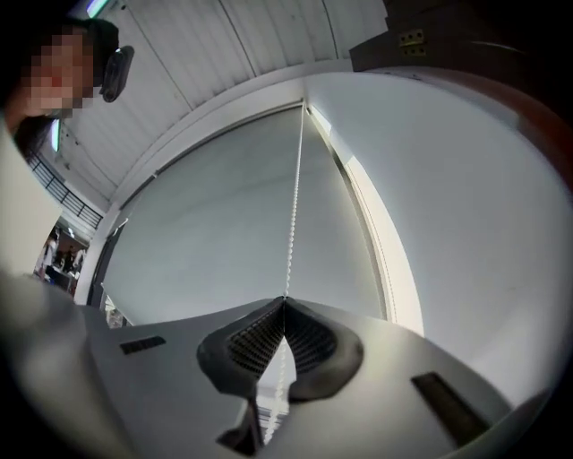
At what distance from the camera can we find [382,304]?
0.196m

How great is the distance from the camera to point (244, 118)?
0.879 metres

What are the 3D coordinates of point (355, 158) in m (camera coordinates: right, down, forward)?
(0.155, -0.161, 0.264)

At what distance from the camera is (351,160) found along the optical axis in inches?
11.69

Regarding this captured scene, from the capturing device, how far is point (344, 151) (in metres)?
0.331

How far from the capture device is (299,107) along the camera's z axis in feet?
2.586

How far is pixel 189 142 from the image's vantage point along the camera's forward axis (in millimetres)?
1014

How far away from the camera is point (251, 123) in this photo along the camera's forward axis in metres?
0.866

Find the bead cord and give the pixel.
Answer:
[295, 198]

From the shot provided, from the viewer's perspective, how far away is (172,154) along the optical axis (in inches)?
42.88
